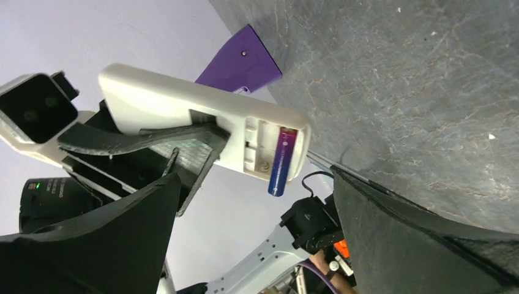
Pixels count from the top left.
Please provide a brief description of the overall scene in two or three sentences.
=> The photo shows a robotic workspace with a grey, scuffed surface and a pale area beside it. A dark gripper holds a white device, while dark fingers extend in from the lower edge of the view. Other robotic equipment and a purple object are also visible.
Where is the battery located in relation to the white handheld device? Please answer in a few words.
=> Partly in its open compartment
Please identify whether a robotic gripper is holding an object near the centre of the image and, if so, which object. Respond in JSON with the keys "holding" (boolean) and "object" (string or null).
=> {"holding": true, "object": "white handheld device"}
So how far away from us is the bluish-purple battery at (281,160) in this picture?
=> 15.4 cm or so.
